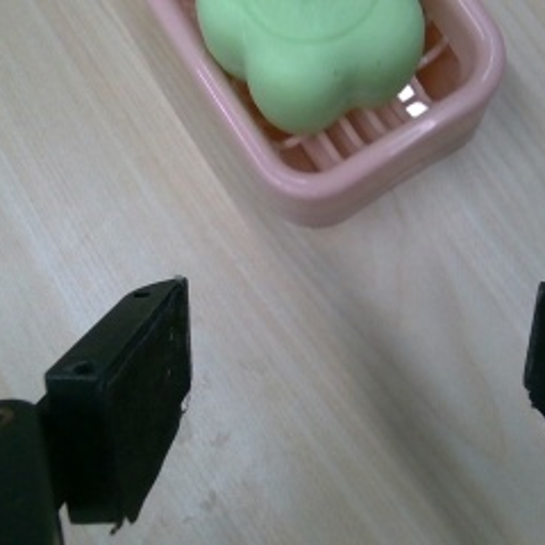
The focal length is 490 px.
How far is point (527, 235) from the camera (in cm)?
16.8
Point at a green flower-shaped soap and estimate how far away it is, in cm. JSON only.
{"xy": [316, 51], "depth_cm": 12.7}
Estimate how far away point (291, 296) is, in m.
0.171
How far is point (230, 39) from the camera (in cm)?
13.4
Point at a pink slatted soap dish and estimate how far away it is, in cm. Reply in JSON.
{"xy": [362, 180], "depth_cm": 14.4}
